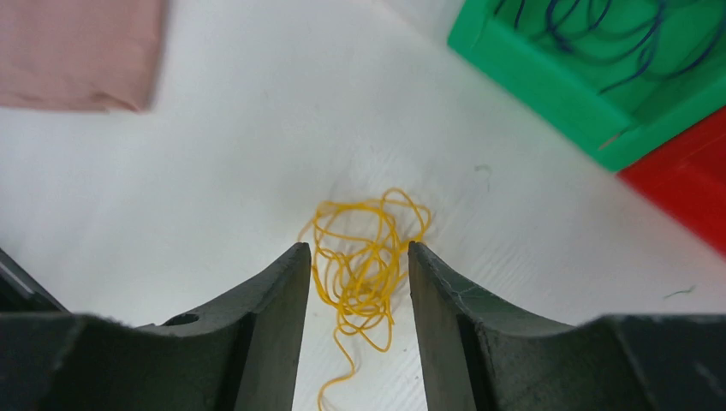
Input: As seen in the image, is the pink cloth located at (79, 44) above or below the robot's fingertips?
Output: Above.
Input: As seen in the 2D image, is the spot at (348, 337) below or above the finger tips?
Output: Below.
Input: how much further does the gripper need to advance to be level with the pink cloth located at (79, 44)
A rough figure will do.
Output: 23 cm.
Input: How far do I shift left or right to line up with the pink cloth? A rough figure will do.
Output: Left by 25 cm.
